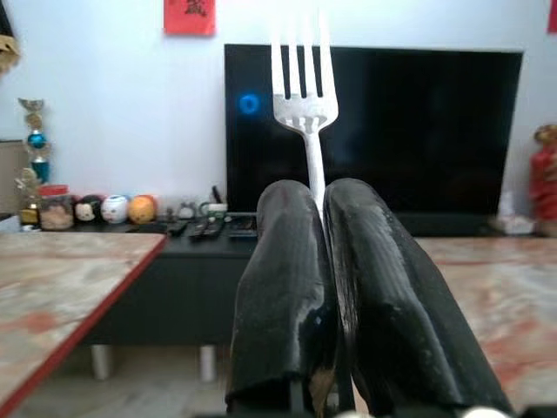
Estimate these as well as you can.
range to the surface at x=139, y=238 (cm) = 79
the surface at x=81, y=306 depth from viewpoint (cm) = 48
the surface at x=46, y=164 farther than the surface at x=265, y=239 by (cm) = 136
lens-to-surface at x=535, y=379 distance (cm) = 36
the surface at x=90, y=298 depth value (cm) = 50
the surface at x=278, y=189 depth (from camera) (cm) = 9
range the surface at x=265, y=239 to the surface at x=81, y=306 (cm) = 51
